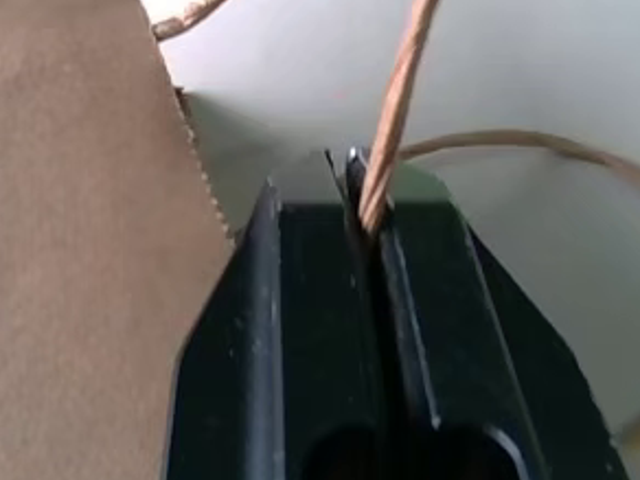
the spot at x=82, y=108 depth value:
13.0 cm
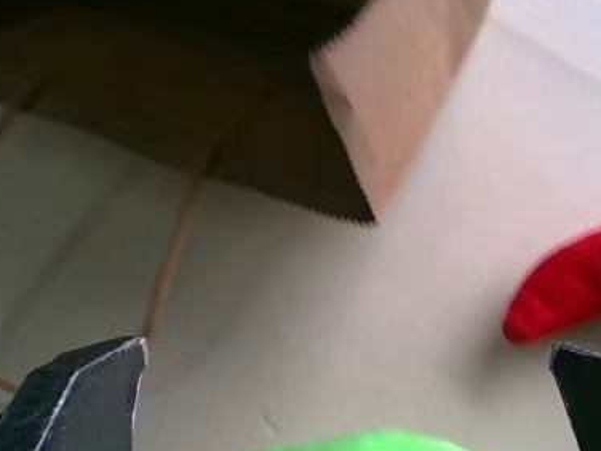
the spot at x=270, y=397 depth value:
21.1 cm
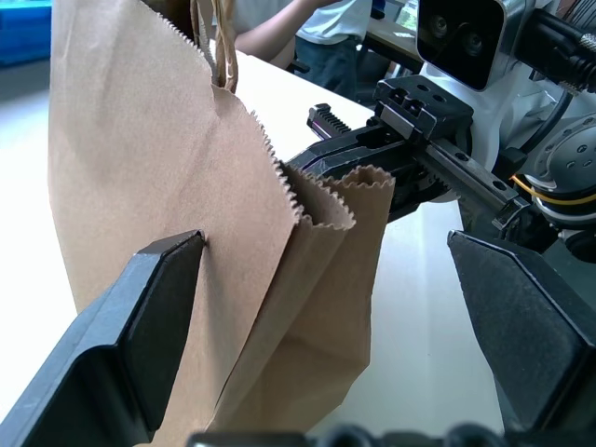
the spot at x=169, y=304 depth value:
7.6 cm
